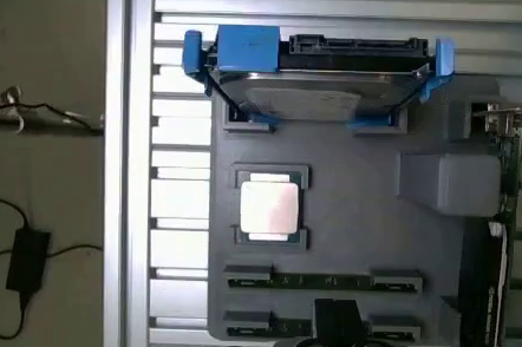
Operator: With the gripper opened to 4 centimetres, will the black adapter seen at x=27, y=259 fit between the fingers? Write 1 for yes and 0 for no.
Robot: 0
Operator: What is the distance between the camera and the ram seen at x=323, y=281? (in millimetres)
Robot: It's 354 millimetres away.
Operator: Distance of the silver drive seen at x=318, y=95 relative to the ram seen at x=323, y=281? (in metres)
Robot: The distance is about 0.166 metres.
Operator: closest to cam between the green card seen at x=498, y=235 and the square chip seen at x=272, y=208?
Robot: The green card, by the look of it.
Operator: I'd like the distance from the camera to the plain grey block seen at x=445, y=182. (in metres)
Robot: 0.215 metres or so.
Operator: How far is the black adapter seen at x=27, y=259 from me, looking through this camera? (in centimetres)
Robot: 121.4 centimetres from the camera.
